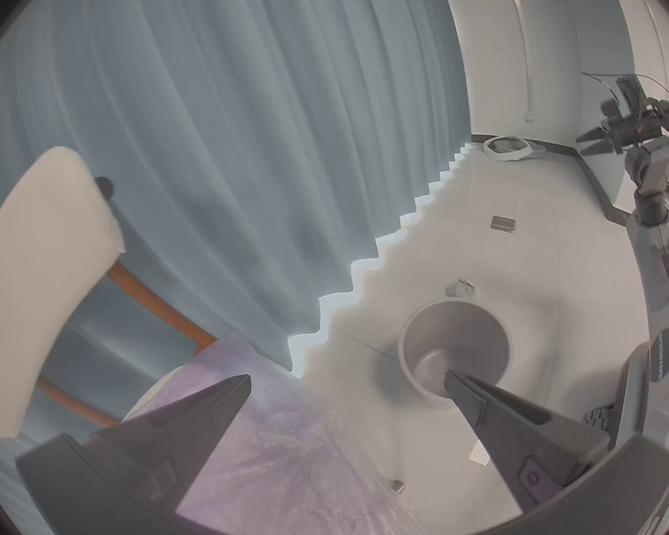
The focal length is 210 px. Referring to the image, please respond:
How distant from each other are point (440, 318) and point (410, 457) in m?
0.363

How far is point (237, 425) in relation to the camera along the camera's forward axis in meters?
0.160

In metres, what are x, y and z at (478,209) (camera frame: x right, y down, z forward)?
(0.785, -0.327, 0.963)

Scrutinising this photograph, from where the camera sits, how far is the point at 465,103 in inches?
47.46

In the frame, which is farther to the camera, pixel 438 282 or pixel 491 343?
pixel 438 282

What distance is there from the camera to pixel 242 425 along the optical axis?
0.522 feet

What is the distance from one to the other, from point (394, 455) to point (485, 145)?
216.9 centimetres

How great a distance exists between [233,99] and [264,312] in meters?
0.553

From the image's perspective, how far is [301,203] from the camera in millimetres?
537

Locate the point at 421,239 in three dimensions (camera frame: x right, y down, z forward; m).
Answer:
(0.420, -0.139, 0.946)

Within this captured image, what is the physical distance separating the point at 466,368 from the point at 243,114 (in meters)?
0.844

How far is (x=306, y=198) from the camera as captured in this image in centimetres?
53.0

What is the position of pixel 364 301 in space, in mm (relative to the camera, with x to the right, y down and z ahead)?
(116, 133, 798)

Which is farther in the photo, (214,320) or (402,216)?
(402,216)

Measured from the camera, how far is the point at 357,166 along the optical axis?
62.7 cm

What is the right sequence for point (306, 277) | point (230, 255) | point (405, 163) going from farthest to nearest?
point (405, 163), point (306, 277), point (230, 255)

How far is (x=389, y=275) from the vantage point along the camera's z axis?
2.783 ft

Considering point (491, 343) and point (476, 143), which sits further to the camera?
point (476, 143)

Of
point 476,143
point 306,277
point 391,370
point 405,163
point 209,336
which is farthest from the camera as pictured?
point 476,143

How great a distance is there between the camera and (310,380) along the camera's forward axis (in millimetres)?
632

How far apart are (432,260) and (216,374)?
849 mm

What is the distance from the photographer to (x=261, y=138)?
1.401 ft

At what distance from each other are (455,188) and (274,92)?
4.054ft
